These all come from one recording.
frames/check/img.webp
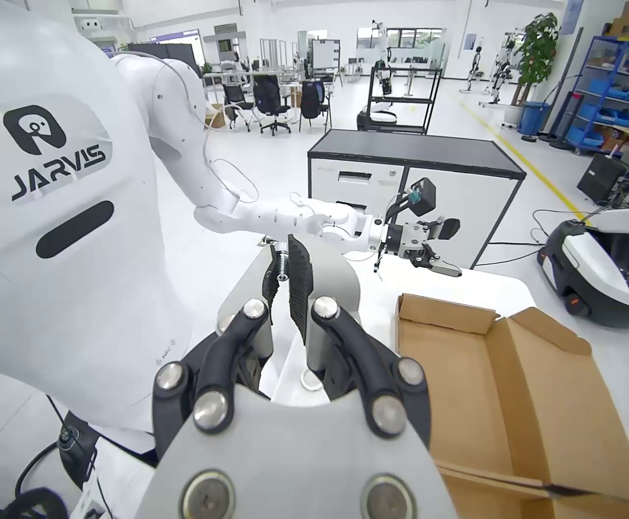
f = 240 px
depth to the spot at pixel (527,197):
2210 millimeters
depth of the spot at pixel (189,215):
2198 millimeters
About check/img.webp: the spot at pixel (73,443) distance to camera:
673 millimeters
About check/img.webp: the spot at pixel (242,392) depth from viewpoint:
62 millimeters
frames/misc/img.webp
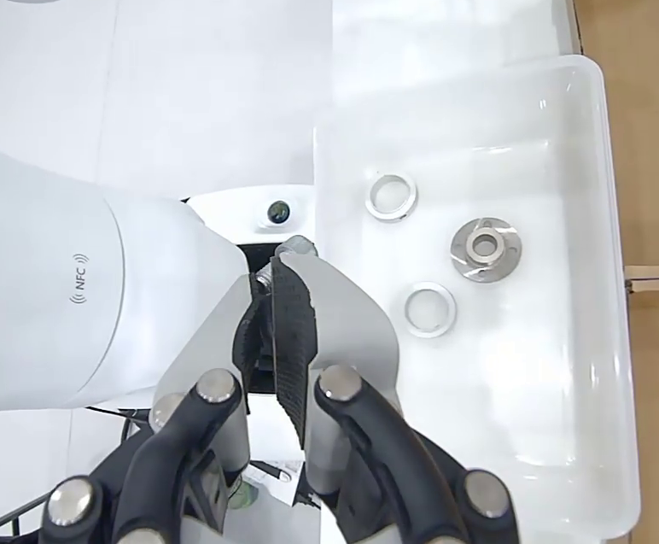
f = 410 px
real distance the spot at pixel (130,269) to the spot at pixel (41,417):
1512 millimeters
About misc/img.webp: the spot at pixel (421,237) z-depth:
390 millimeters
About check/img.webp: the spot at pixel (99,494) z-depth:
571 millimeters
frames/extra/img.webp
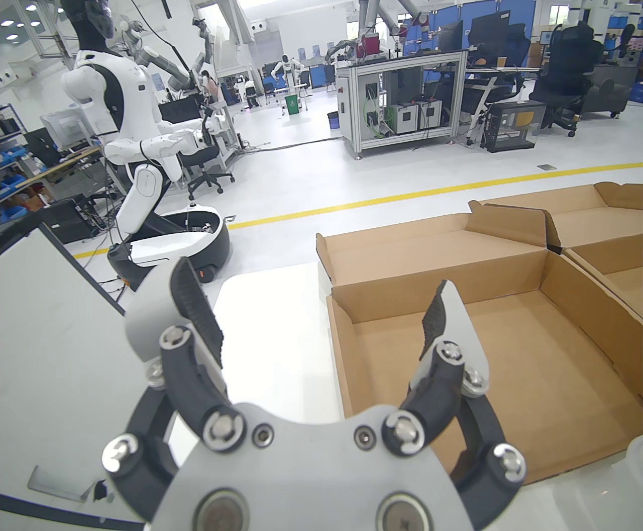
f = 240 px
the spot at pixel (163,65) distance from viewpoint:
2404 millimeters
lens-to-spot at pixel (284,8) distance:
4617 millimeters
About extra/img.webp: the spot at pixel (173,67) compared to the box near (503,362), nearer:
the box near (503,362)
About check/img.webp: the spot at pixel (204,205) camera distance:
522 millimeters
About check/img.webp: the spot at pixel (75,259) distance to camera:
207 millimeters
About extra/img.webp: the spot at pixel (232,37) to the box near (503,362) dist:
6861 millimeters
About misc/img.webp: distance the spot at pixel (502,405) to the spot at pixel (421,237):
161 millimeters
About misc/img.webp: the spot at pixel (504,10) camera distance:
389 millimeters
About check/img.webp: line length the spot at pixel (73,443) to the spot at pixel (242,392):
1074 millimeters
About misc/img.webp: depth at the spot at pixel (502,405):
342 millimeters
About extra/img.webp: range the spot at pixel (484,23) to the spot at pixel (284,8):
4584 millimeters
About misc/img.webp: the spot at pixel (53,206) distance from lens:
302 millimeters
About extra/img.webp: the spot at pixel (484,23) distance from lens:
2032 millimeters
